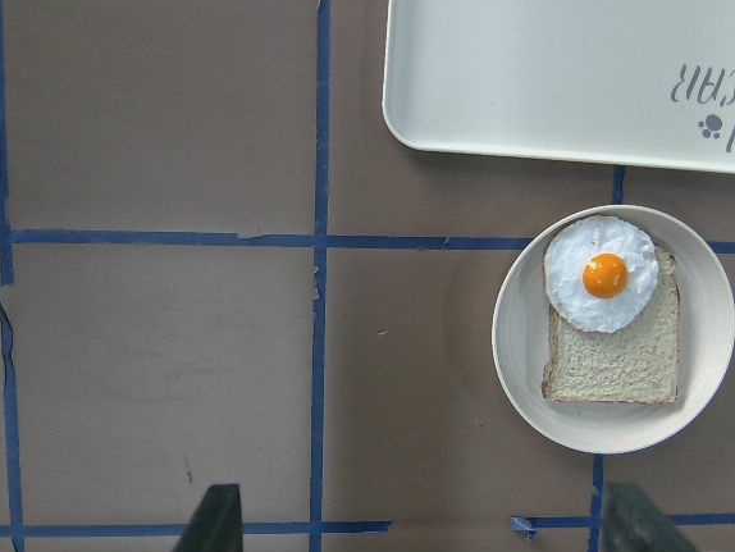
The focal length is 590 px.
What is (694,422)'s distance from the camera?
1.656 feet

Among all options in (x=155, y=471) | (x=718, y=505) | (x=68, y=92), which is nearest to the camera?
(x=68, y=92)

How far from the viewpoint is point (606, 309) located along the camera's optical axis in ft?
1.51

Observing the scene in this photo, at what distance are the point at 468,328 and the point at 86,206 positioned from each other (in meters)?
0.31

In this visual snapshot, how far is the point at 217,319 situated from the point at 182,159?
0.415 ft

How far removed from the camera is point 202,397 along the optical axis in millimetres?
475

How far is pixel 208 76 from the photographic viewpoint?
0.45m

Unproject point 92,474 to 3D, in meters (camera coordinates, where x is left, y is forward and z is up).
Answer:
(0.220, 0.475, -0.159)

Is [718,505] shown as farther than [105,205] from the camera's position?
Yes

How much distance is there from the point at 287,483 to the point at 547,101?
0.37 meters

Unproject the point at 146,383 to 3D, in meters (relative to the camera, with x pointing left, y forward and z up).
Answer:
(0.175, 0.471, -0.085)

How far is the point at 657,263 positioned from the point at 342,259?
0.811ft

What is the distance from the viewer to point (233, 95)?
1.495 feet

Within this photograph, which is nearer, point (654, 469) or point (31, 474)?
point (31, 474)

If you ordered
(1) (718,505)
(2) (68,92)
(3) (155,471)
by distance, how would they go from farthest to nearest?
(1) (718,505) → (3) (155,471) → (2) (68,92)

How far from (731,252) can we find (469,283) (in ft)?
0.73

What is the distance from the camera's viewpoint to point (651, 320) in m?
0.47

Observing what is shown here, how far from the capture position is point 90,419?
470 millimetres

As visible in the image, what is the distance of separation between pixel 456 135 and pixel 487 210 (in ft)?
0.21

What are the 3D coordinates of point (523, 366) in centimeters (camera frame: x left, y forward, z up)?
(-12.6, 47.9, -7.4)

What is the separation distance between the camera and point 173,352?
0.47m

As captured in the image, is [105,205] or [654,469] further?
[654,469]

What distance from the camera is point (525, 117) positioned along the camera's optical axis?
0.47 m
